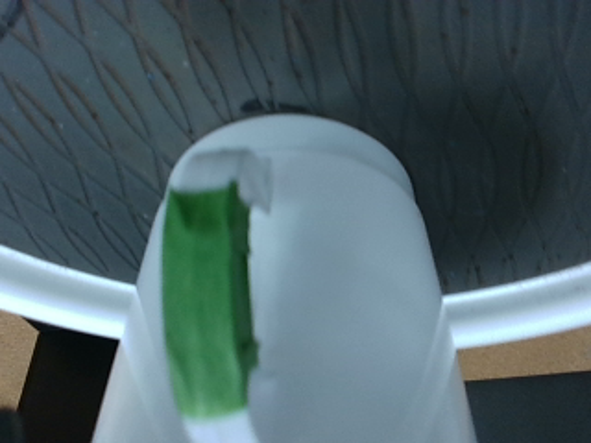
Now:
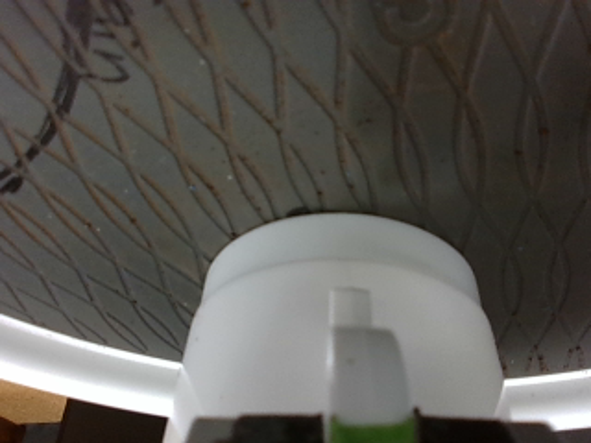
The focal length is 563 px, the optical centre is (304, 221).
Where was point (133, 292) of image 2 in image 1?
[95, 202]
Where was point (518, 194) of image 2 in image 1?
[446, 82]
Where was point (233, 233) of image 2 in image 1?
[191, 131]
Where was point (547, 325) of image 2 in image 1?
[481, 232]
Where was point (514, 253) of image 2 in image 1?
[447, 149]
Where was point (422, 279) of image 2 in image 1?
[363, 163]
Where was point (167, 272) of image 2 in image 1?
[127, 177]
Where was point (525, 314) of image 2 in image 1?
[461, 219]
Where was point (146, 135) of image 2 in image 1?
[107, 15]
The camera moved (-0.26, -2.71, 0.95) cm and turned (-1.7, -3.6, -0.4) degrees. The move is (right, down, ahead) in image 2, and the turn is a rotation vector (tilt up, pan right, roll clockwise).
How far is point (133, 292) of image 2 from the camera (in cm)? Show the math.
Same point in image 1: (95, 202)
Lens distortion: small
With the camera's turn undone = (95, 202) rotated by (1.7, 3.6, 0.4) degrees = (134, 185)
Shift in y = 185 - 292 = -107 px
Pixels from centre = 185 - 221 = -36 px
Depth = (focal length × move down - pixels from centre × move ahead) / shift = (563 × (-2.71) - (-36) × 0.95) / (-107) = (-1525.73 - (-34.2)) / (-107) = -1491.53 / (-107) = 13.9 cm
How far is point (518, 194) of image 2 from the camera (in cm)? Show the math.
Same point in image 1: (446, 82)
Lens distortion: small
With the camera's turn undone = (446, 82) rotated by (1.7, 3.6, 0.4) degrees = (487, 63)
Shift in y = 63 - 194 = -131 px
Pixels from centre = 63 - 221 = -158 px
Depth = (focal length × move down - pixels from centre × move ahead) / shift = (563 × (-2.71) - (-158) × 0.95) / (-131) = (-1525.73 - (-150.1)) / (-131) = -1375.63 / (-131) = 10.5 cm
